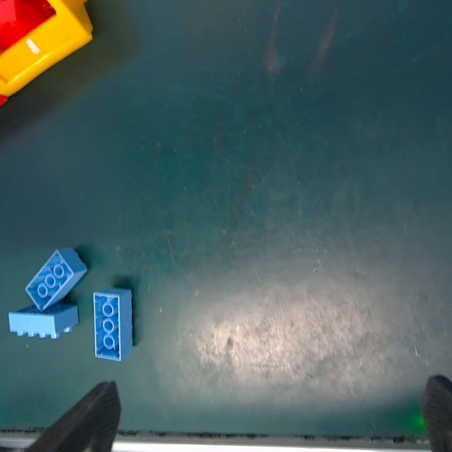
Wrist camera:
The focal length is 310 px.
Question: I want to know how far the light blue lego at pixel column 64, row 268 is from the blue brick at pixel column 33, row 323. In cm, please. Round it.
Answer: 7

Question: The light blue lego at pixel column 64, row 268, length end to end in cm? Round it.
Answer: 7

